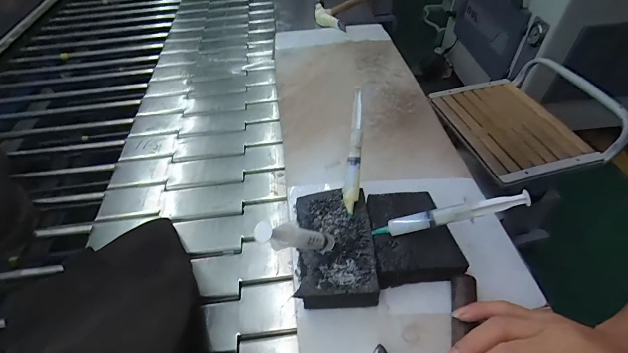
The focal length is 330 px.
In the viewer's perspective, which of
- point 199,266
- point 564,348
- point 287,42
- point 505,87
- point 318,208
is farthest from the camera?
point 505,87

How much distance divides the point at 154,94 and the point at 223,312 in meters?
0.528

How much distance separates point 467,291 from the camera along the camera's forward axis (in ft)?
1.034

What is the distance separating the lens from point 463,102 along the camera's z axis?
0.976 metres

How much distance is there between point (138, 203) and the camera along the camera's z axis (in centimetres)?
50.8

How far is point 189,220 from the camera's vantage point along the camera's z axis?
0.478 meters

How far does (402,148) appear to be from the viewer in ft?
1.576

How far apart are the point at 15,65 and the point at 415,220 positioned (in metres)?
1.067

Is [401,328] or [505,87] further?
[505,87]

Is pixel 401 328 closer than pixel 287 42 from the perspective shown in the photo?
Yes

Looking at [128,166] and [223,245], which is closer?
[223,245]

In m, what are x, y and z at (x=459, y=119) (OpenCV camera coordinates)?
(0.415, -0.164, 0.935)

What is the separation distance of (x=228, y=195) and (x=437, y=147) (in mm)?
319

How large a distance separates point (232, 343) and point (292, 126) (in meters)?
0.317

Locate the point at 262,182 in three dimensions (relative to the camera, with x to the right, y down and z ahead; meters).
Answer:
(-0.081, 0.009, 0.519)

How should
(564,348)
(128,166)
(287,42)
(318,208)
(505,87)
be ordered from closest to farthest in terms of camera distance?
(564,348) < (318,208) < (128,166) < (287,42) < (505,87)

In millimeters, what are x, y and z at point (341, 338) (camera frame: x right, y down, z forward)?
(26, 153, 311)

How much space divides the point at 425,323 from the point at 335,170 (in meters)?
0.213

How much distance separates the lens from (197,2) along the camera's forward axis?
1060 millimetres

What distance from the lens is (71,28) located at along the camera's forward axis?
3.288ft

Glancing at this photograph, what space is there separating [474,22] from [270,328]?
59.68 inches

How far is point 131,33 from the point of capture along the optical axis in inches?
37.92

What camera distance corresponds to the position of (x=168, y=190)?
20.42 inches
